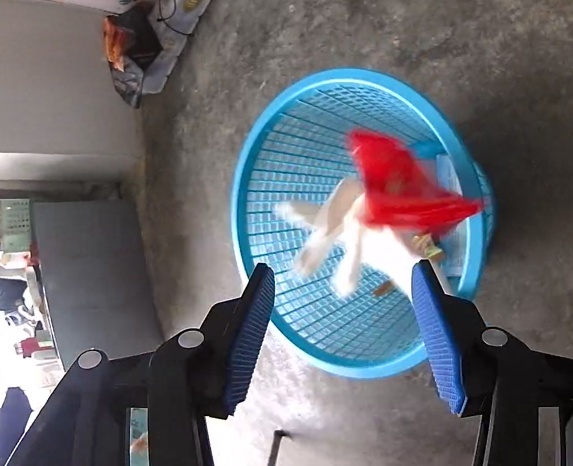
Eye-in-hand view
<question>For this image, is the spot at pixel column 404, row 64 less than 17 centimetres away from the camera? (Y/N)</question>
<answer>N.</answer>
<question>Please estimate how far the spot at pixel column 264, row 39 lies from the spot at pixel column 404, row 64. Round it. Say it as you would aloud.</question>
<answer>Thirty-two centimetres.</answer>
<question>Which is nearer in depth, the spot at pixel column 264, row 39 or the spot at pixel column 468, row 37?</question>
<answer>The spot at pixel column 468, row 37.</answer>
<question>Looking at this photo, is the spot at pixel column 551, row 172 or the spot at pixel column 81, row 346 farther from where the picture was taken?</question>
<answer>The spot at pixel column 81, row 346.</answer>
<question>Could you figure out which of the spot at pixel column 134, row 279 and the spot at pixel column 314, row 178 is farther away?</question>
<answer>The spot at pixel column 134, row 279.</answer>
<question>How far apart are the spot at pixel column 134, row 279 and the spot at pixel column 551, row 172 in real space, point to point? Round it. Say it as you would aloud.</question>
<answer>One hundred nineteen centimetres.</answer>
